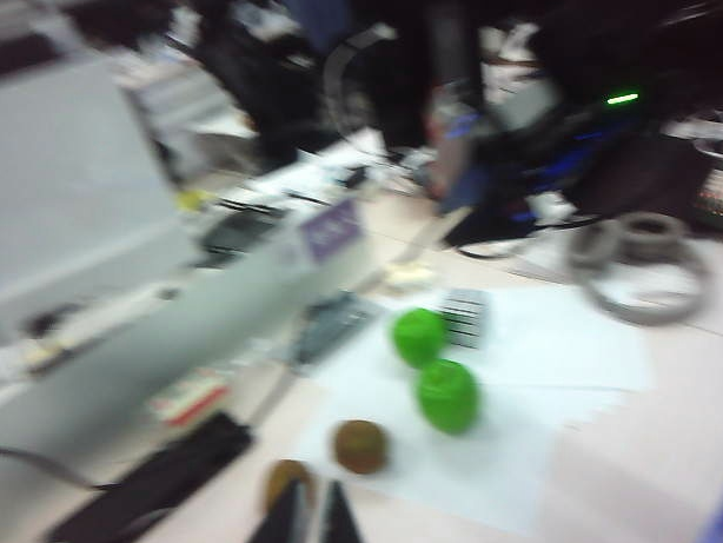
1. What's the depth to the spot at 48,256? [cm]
The spot at 48,256 lies at roughly 77 cm from the camera.
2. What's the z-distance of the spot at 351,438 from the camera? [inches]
The spot at 351,438 has a depth from the camera of 24 in.
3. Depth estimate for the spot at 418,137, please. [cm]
The estimated depth of the spot at 418,137 from the camera is 119 cm.
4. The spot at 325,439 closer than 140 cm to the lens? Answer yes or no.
Yes.
